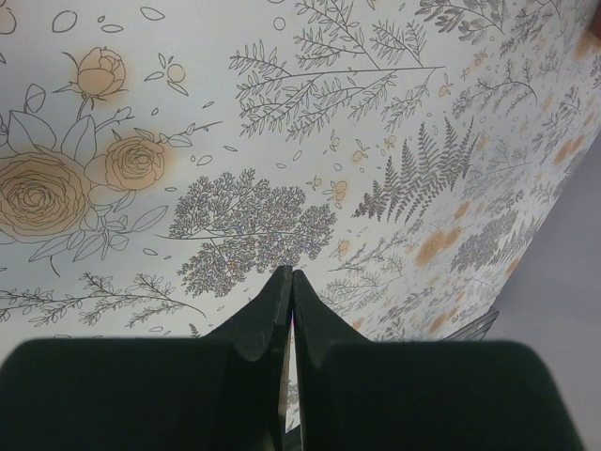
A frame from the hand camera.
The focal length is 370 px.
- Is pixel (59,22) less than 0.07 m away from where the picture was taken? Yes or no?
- no
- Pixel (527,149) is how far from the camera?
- 0.430 m
